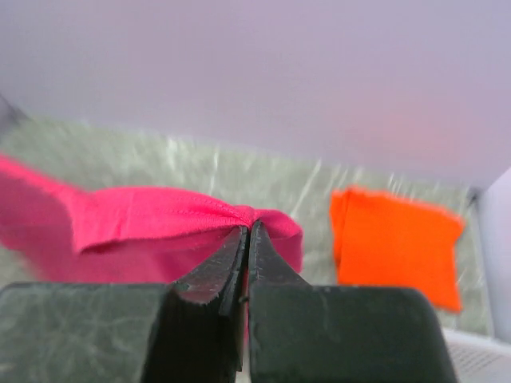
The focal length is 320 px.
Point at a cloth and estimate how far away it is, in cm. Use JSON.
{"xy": [393, 241], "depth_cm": 58.2}
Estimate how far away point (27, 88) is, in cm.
75.2
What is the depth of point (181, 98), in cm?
65.9
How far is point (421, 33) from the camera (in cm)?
43.9
